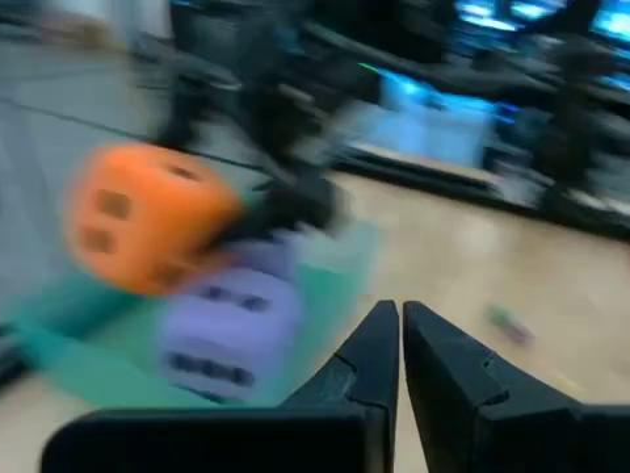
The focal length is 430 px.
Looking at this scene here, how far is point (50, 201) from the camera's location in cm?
236.4

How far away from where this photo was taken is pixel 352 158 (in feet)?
2.459

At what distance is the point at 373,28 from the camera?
31.6cm

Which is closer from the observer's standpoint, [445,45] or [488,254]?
[445,45]

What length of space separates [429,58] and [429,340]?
32.6 centimetres

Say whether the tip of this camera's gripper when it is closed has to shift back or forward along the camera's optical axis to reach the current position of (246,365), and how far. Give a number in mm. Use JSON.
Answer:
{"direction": "forward", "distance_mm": 158}

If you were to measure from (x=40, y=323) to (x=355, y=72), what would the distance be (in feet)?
0.973

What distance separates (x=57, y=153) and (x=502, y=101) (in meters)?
2.925

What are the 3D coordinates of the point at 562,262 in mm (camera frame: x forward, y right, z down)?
(515, 319, 33)

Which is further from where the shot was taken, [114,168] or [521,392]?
[114,168]

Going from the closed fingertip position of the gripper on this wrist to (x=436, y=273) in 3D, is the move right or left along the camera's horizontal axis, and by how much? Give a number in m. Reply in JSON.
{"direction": "right", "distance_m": 0.118}

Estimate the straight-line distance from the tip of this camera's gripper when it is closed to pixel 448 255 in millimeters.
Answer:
433

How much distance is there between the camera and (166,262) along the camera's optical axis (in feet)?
0.936

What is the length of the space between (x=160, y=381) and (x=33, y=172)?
9.520ft

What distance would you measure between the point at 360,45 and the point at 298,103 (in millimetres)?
68

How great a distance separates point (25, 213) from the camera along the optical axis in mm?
2248

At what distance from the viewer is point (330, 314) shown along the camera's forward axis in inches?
15.62

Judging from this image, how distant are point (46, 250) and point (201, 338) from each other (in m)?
2.024

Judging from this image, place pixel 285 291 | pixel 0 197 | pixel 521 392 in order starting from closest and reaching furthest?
pixel 521 392, pixel 285 291, pixel 0 197

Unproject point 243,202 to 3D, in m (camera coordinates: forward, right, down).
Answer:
(0.297, -0.048, -0.023)

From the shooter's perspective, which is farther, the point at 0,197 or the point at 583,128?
the point at 0,197

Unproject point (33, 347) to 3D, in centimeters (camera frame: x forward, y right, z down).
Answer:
(30.9, -19.1, 7.6)

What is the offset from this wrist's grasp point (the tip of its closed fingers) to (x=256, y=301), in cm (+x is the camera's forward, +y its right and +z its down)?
(18.7, -6.1, 2.4)

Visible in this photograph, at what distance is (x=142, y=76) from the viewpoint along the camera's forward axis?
5016 mm

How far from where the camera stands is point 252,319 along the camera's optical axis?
0.913 ft

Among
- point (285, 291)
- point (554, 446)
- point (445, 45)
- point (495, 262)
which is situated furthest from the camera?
point (495, 262)

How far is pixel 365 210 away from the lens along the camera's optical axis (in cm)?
61.0
